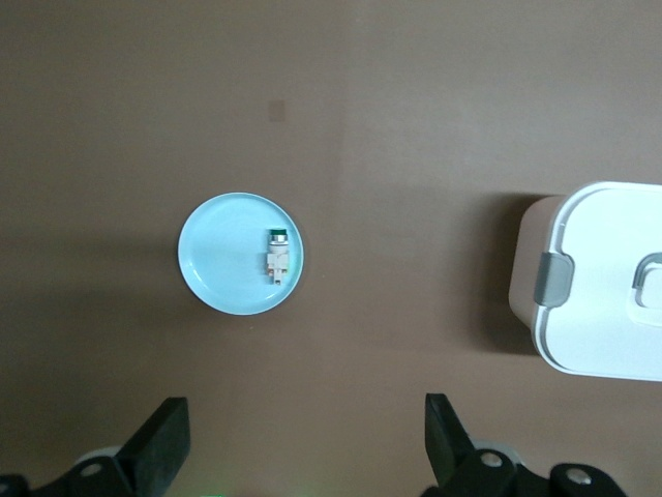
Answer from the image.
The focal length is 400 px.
**What is the distance between the camera and the surface at (x=88, y=227)? Tell me briefly.**
Approximately 60.0 centimeters.

**Depth estimate for the surface at (x=298, y=217), please. Tell me briefly.**
Maybe 60.7 centimeters.

**Give me the direct distance from the surface at (x=597, y=103) to the surface at (x=124, y=409). Tell me briefly.**
87.9 centimeters

**So how far away from us is the surface at (x=597, y=103) in this picture? Tell me briefly.**
Roughly 58.8 centimeters from the viewpoint.

**Give the depth of the surface at (x=340, y=86) relative to the camera. Tell me briefly.**
Roughly 57.5 centimeters from the viewpoint.

**Estimate the camera's range to the surface at (x=124, y=409). Tell me briefly.**
Depth: 65.4 centimeters.

